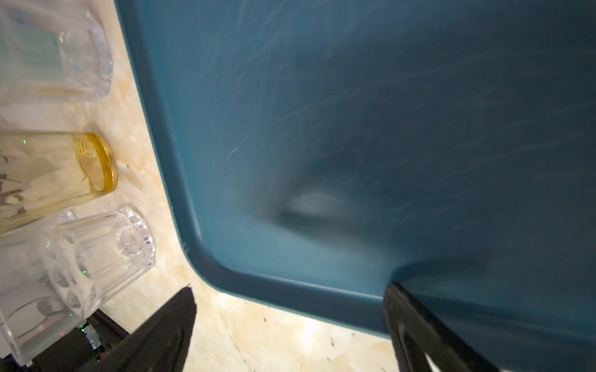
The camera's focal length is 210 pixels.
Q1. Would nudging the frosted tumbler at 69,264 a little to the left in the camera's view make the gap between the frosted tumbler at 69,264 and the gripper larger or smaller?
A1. Larger.

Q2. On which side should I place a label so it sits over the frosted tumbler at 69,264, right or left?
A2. Left.

